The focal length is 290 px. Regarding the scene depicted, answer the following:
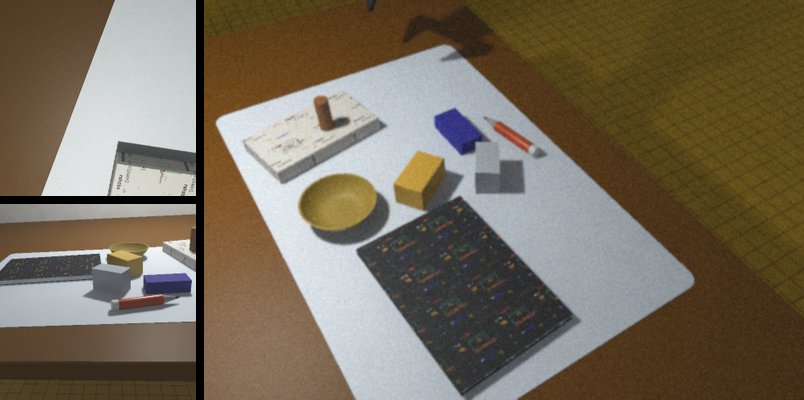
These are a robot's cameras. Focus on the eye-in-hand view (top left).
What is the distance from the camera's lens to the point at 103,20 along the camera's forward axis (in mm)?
274

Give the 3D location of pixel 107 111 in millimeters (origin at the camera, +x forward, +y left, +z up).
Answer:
(310, -10, -14)

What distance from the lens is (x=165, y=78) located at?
0.957 ft

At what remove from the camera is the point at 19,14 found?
0.911ft

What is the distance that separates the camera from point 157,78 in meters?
0.292

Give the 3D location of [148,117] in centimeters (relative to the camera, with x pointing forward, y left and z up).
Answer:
(30.9, -5.5, -2.1)

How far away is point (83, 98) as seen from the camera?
1.004 ft

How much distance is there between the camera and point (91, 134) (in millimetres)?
322

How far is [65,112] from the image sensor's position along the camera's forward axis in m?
0.315

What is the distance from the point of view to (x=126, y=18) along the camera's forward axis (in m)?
0.271

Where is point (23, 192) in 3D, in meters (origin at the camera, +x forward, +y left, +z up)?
(0.360, 0.091, -0.116)

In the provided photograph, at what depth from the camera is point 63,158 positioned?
0.336m
